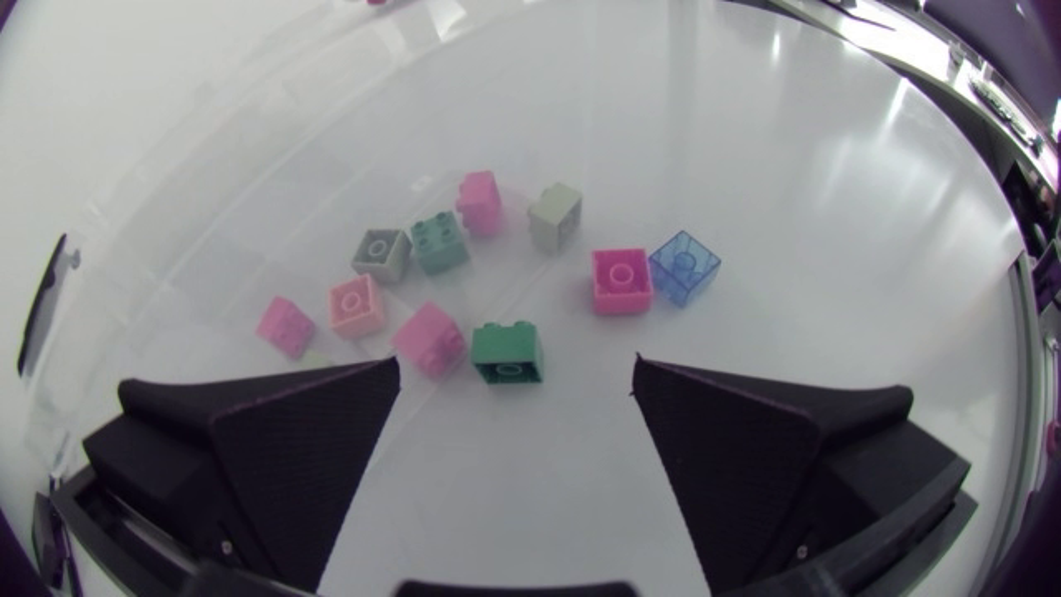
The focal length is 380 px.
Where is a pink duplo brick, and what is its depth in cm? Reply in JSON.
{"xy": [285, 325], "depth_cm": 21.2}
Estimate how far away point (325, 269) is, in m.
0.274
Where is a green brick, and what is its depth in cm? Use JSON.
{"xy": [506, 347], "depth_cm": 17.6}
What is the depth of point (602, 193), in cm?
26.7
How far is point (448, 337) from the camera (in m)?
0.189
